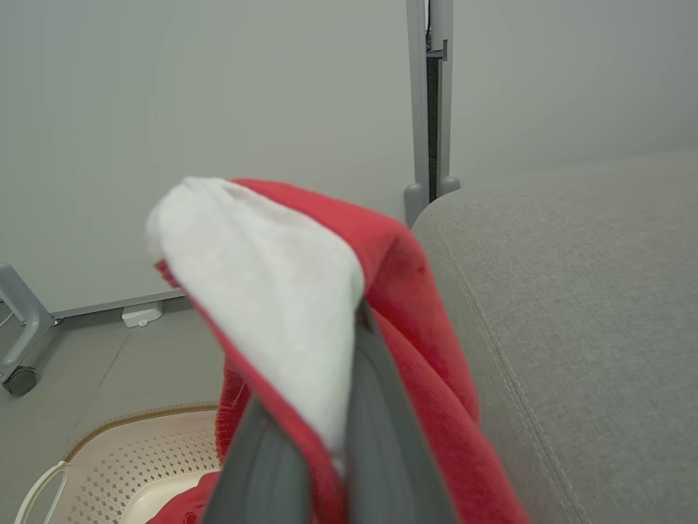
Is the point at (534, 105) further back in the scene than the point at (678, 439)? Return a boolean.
True
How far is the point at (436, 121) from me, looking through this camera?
Close to 70.5 cm.
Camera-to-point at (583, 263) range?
Around 30.8 cm.
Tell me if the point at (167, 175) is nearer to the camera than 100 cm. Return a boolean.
True
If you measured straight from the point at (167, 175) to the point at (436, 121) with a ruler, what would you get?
That's roughly 54.9 cm.
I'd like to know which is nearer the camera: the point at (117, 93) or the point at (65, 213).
Pretty sure it's the point at (117, 93).
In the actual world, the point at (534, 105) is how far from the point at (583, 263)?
I get 51.8 cm.
